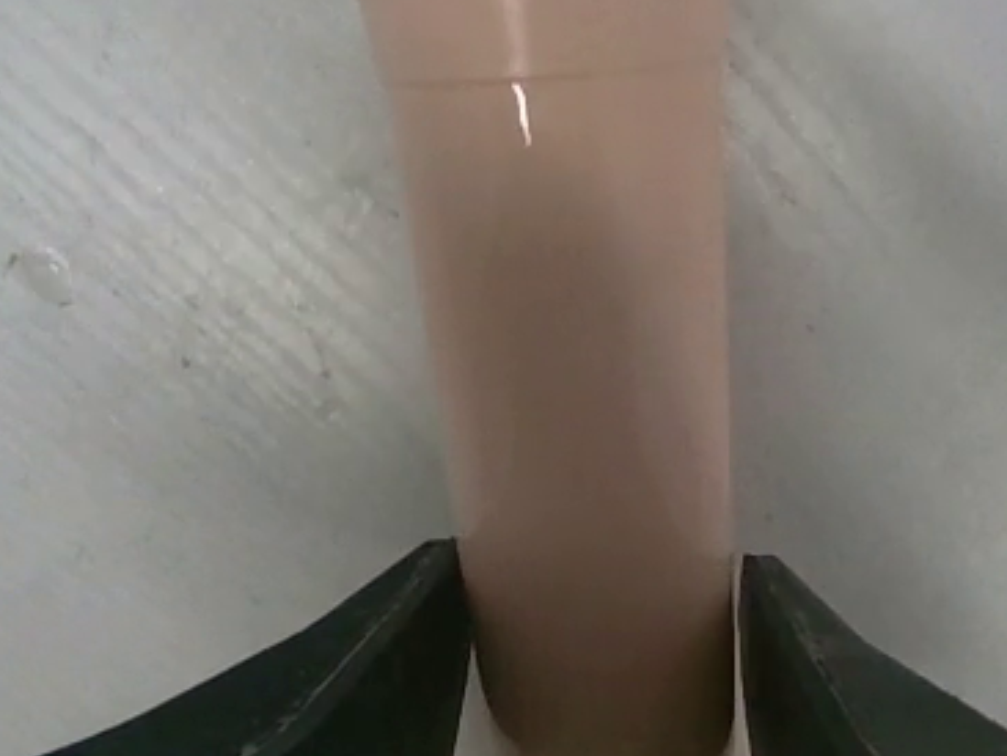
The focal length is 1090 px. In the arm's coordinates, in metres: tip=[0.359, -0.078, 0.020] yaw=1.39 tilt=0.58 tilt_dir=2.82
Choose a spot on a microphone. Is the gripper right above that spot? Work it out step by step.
Microphone: pixel (581, 218)
Spot straight below the gripper: (599, 570)
Offset right in the picture ≈ -0.002 m
Offset up in the picture ≈ 0.050 m
Picture right, in the arm's axes = (cos(yaw), sin(yaw)) = (cos(1.39), sin(1.39)) = (0.180, 0.984)
Picture up, in the arm's axes = (-sin(yaw), cos(yaw)) = (-0.984, 0.180)
Move = offset right × picture right + offset up × picture up = -0.002 × (0.180, 0.984) + 0.050 × (-0.984, 0.180) = (-0.050, 0.007) m
Target = tip + move = (0.359, -0.078) + (-0.050, 0.007) = (0.309, -0.071) m
Distance to move = √((-0.050)² + 0.007²) = 0.050 m
Lined up (within 0.02 m)? 0.050 ≥ 0.02, so no
